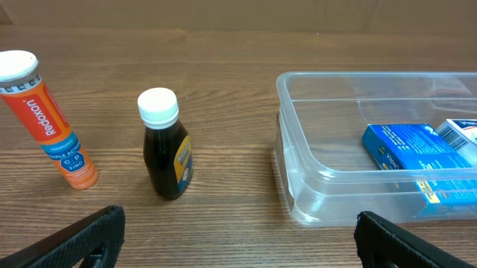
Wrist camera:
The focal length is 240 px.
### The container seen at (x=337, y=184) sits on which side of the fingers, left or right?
right

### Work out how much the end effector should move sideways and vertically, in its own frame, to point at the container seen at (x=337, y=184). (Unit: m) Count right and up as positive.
(0.072, -0.038)

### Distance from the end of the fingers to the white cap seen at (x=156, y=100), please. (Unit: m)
0.124

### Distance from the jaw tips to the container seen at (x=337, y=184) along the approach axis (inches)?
2.8

